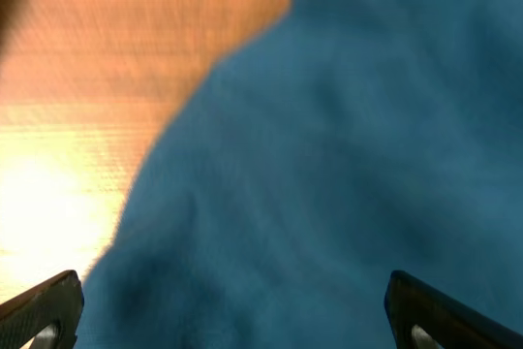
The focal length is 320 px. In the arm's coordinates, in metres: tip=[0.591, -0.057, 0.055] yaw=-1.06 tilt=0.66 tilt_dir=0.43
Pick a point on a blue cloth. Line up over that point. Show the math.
Blue cloth: pixel (345, 168)
Where the gripper would land: (226, 267)
Offset right in the image ≈ 0.064 m
Offset up in the image ≈ 0.053 m
Image right, in the arm's axes = (cos(yaw), sin(yaw)) = (cos(-1.06), sin(-1.06)) = (0.489, -0.872)
Image up, in the arm's axes = (-sin(yaw), cos(yaw)) = (0.872, 0.489)
Move = offset right × image right + offset up × image up = 0.064 × (0.489, -0.872) + 0.053 × (0.872, 0.489) = (0.078, -0.030) m
New position = tip + move = (0.591, -0.057) + (0.078, -0.030) = (0.669, -0.087) m
Distance to move = √(0.078² + (-0.030)²) = 0.084 m
Lined up before moving (within 0.02 m)? 0.084 ≥ 0.02, so no
